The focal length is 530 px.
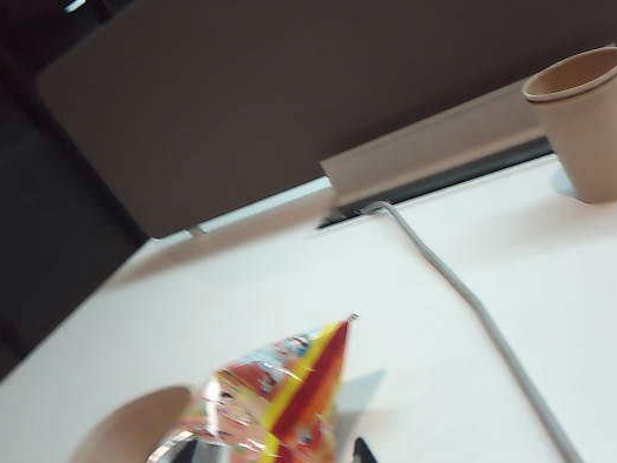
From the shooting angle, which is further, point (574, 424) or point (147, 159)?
point (147, 159)

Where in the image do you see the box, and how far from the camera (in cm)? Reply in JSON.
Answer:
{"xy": [112, 456], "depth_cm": 41.7}

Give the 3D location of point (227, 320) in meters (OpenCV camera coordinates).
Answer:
(-0.090, 0.098, 0.592)

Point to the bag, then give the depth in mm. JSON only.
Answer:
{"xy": [286, 397], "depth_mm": 317}

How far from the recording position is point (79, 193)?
3.436m

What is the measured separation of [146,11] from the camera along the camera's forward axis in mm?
710

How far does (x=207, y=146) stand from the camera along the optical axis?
0.811m

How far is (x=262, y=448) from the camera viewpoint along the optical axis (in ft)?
0.940

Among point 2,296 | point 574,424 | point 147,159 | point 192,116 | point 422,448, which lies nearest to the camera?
point 574,424

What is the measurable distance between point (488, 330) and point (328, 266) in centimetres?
24.2

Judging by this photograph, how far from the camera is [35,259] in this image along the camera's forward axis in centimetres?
311.2

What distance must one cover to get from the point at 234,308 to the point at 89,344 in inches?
11.00

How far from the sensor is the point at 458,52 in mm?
611

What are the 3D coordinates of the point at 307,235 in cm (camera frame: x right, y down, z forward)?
(-0.1, 0.5, 68.5)

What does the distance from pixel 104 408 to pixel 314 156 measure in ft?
1.359

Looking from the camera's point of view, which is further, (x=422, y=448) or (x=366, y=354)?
(x=366, y=354)

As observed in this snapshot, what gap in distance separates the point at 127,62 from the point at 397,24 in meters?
0.387

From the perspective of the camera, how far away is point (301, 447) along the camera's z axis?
0.307 m

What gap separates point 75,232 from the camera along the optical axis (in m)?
3.348
